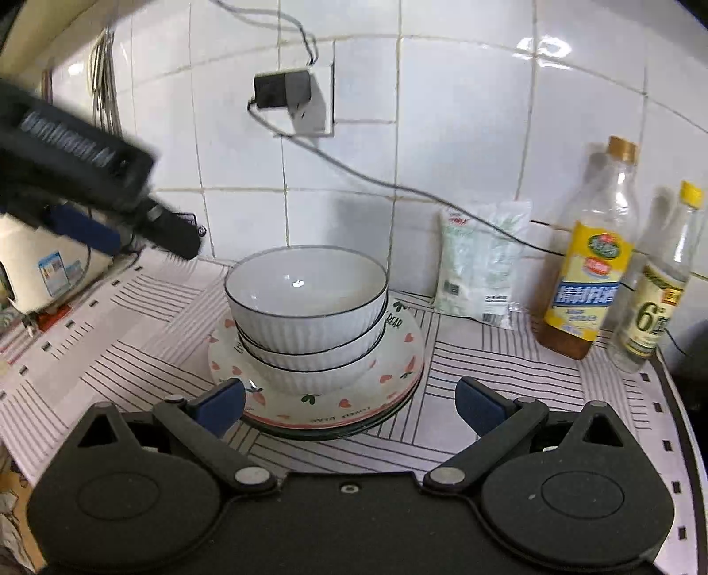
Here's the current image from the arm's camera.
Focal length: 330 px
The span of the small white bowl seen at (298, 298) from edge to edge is 0.104 m.
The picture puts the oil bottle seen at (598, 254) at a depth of 0.266 m.
